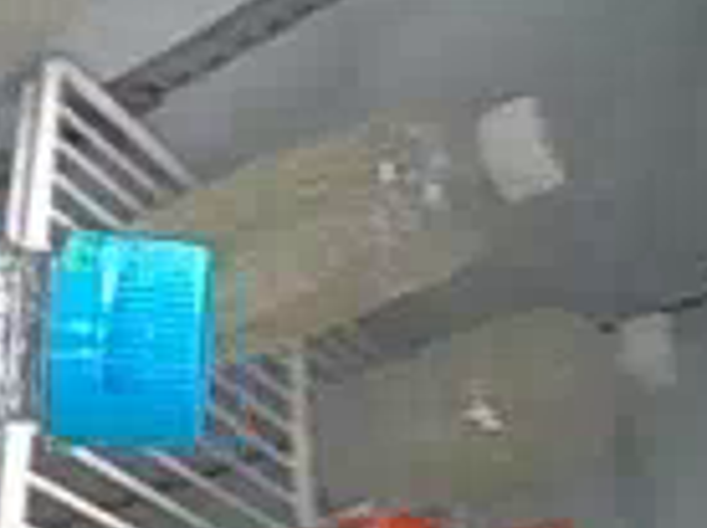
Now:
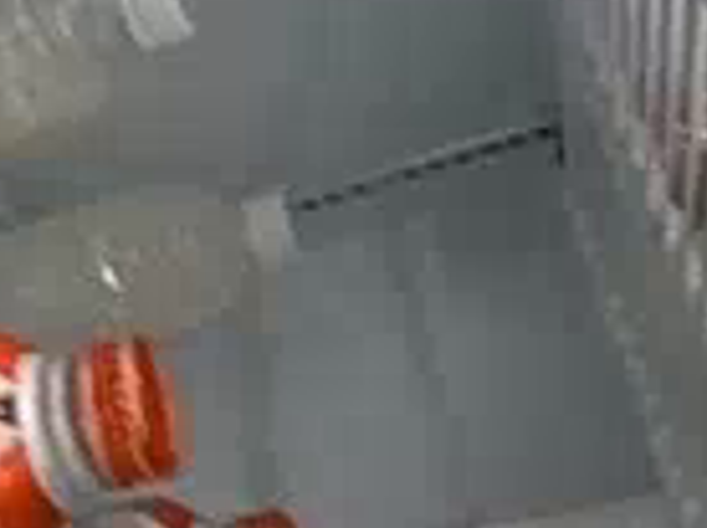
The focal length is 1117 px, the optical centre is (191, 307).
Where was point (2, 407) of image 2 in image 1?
out of view
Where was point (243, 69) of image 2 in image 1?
[605, 180]
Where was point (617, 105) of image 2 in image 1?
out of view
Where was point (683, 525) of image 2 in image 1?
out of view
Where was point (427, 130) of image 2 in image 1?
out of view
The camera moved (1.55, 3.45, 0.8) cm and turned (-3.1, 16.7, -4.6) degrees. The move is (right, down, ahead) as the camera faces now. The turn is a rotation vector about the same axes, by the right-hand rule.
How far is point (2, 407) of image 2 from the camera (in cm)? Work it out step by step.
In image 1: out of view, so can't triangulate
Depth ≈ 27.1 cm
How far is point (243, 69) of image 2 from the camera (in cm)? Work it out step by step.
In image 1: (605, 180)
Lens distortion: small
Corrected for the turn = (605, 180) rotated by (3.1, -16.7, 4.6) degrees = (274, 147)
Shift in y = 147 - 69 = 78 px
Pixels from centre = 147 - 307 = -160 px
Depth = (focal length * move down - pixels from centre * move ahead) / shift = (1117 * 3.45 - (-160) * 0.8) / 78 = (3853.65 - (-128)) / 78 = 3981.65 / 78 = 51.0 cm
